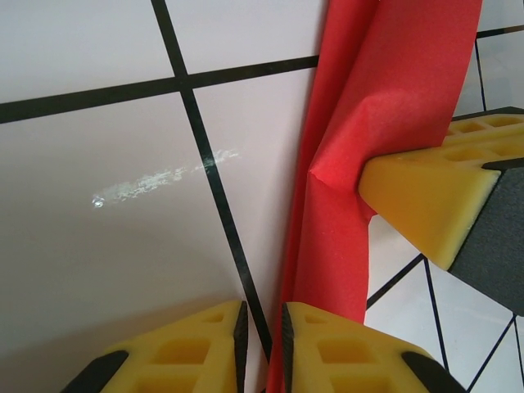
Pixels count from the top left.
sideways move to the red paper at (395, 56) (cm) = 4.4 right
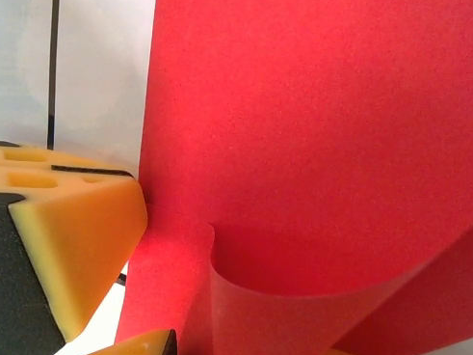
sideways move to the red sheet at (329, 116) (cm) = 2.3 right
